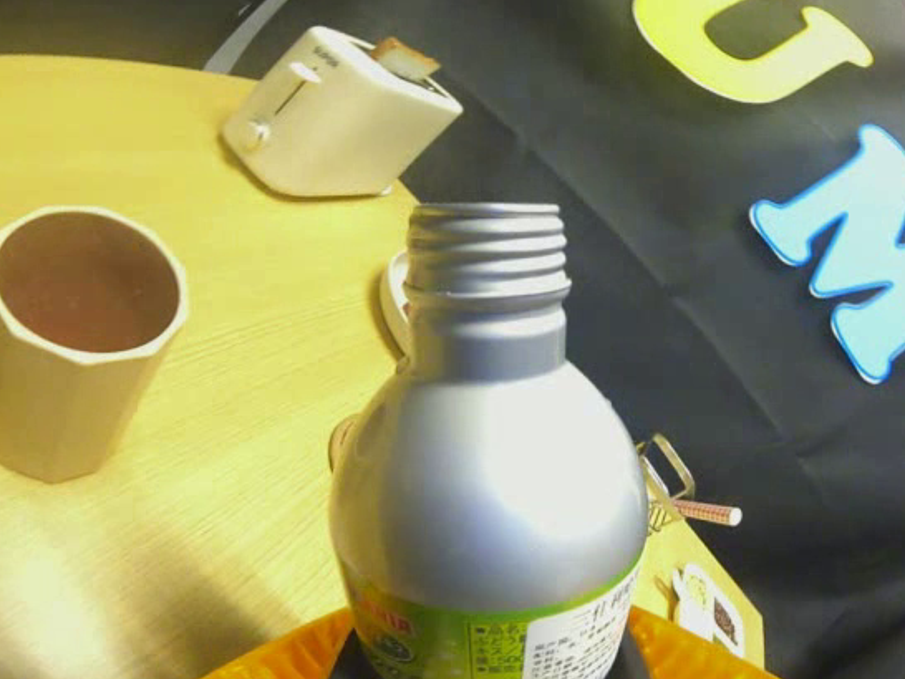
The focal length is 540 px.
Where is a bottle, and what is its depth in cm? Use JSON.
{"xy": [484, 509], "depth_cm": 8.2}
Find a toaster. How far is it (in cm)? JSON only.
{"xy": [335, 115], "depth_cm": 40.8}
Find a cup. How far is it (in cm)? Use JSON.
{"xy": [80, 335], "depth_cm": 21.3}
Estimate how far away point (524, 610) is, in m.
0.085
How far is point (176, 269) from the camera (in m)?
0.174
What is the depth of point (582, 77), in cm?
65.9
